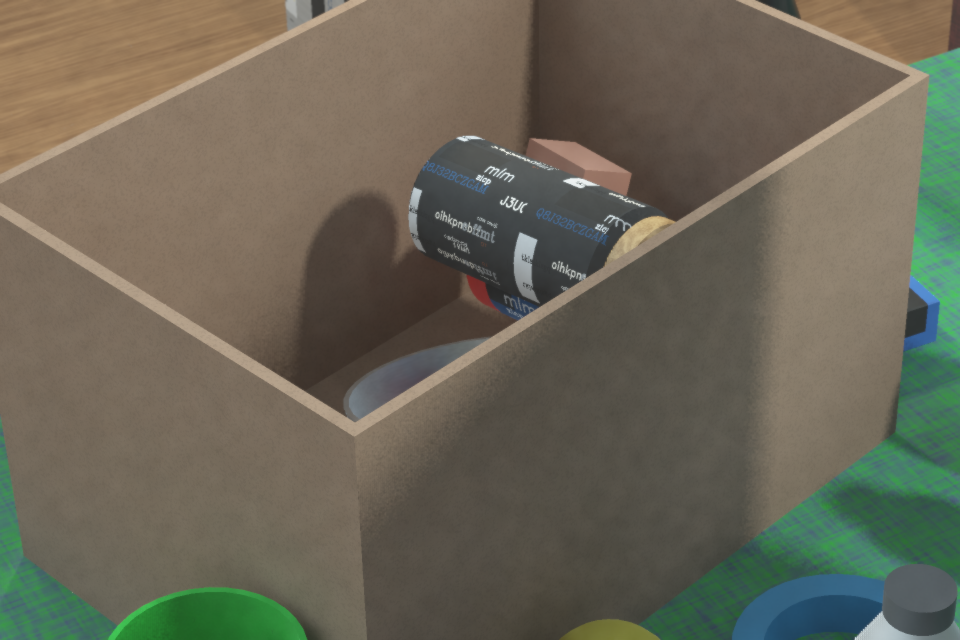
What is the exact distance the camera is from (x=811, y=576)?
4.108ft

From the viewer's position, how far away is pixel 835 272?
1261mm

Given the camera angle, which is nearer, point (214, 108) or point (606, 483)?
point (606, 483)

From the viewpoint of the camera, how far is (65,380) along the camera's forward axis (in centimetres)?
119.3

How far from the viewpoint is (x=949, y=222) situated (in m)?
1.537

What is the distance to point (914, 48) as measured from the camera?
9.679 feet

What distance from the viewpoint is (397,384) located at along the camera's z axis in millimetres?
1388

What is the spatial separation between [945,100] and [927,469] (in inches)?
14.63

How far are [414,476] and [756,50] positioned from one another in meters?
0.357

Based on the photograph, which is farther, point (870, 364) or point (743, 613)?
point (870, 364)

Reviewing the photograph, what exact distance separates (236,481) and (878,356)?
0.378 meters

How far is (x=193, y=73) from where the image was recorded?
293.8 cm

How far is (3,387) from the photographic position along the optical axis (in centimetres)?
124.3

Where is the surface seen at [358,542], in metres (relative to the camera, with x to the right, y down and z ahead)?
(-0.050, 0.092, 1.067)

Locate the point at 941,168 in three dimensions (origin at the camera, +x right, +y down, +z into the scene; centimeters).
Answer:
(28.2, -9.3, 158.4)

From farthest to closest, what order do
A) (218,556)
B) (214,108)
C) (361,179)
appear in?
(361,179) → (214,108) → (218,556)

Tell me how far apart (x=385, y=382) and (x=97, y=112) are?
5.115 feet

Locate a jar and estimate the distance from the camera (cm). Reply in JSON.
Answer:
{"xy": [521, 220], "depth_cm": 125.4}
